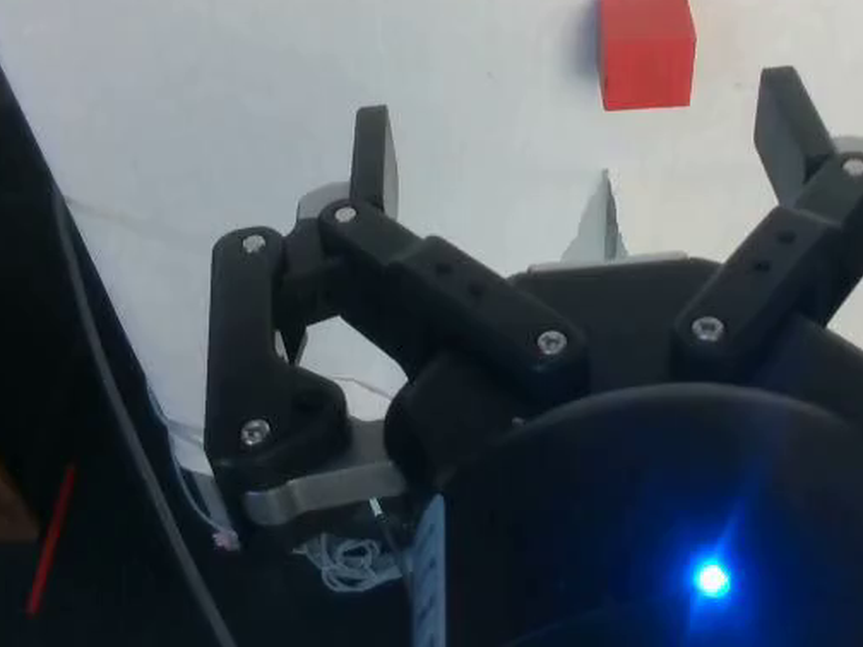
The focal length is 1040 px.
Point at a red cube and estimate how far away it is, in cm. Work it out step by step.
Location: (644, 48)
Endpoints: (599, 49), (695, 45)
Size in pixels = sqrt((695 - 599)^2 + (49 - 45)^2) = 96 px
Physical size ≈ 5.1 cm
Distance from the camera = focal length * physical size / size in pixels = 1040 * 5.1 / 96 = 55.2 cm
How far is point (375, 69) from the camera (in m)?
0.639
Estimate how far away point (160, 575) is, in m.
1.215
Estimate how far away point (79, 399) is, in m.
1.372
